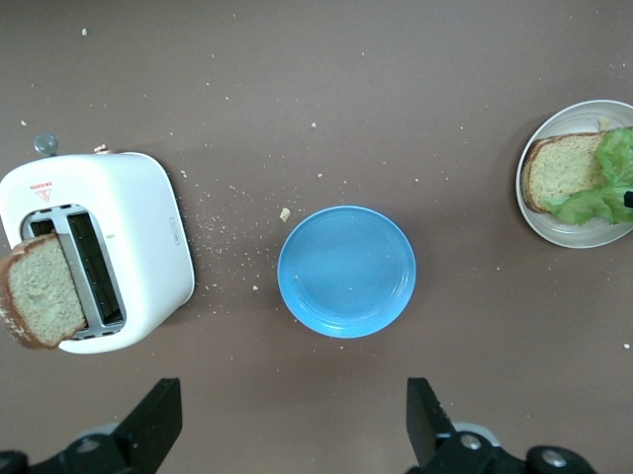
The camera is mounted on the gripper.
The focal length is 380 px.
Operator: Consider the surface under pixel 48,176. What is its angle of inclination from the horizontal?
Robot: 5 degrees.
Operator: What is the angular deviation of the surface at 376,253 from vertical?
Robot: 84 degrees.
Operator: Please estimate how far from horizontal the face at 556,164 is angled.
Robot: 3 degrees.
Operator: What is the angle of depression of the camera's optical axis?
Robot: 78 degrees.
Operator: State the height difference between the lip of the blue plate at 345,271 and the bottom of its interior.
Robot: 16 mm.
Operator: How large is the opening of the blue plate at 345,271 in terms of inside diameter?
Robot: 184 mm.
